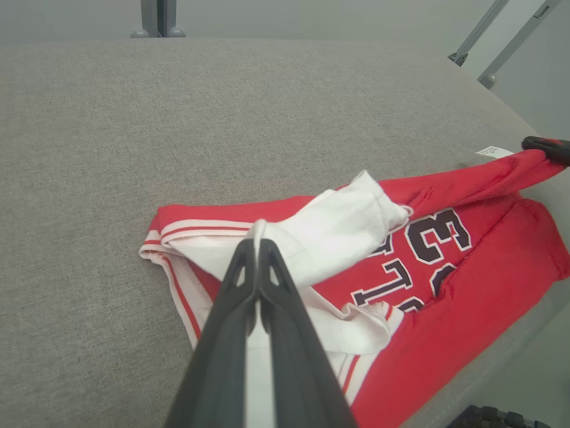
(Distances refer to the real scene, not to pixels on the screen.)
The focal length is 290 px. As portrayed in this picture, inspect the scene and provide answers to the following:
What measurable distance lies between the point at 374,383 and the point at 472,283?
0.130 meters

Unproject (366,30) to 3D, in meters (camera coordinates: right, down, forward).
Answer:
(0.222, -0.500, 0.823)

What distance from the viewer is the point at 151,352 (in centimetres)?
16.0

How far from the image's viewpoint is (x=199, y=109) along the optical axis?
0.276 meters

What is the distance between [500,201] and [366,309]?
0.224 m

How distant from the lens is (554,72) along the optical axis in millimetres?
889

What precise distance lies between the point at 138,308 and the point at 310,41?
45.3 cm

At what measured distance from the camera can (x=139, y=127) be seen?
0.792 feet

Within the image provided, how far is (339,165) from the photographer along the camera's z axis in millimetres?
288

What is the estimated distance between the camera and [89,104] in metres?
0.243

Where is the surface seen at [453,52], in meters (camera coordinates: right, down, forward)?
(0.585, -0.562, 1.058)

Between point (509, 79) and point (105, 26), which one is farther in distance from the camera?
point (509, 79)

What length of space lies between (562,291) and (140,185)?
0.415 m

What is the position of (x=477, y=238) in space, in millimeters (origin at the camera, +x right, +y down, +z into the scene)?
(184, 24, 288)

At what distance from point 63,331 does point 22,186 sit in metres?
0.106

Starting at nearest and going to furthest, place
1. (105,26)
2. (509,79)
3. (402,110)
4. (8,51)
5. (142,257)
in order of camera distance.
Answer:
(142,257) → (8,51) → (402,110) → (105,26) → (509,79)

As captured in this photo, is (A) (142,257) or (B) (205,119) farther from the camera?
(B) (205,119)

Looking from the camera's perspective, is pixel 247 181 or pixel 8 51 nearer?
pixel 247 181

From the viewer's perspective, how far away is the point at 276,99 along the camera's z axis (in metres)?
0.320

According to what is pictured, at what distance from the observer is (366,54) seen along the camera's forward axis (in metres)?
0.481

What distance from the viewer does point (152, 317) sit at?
0.168 metres

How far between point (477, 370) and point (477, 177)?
0.169 m

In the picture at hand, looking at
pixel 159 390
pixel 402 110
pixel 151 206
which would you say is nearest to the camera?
pixel 159 390
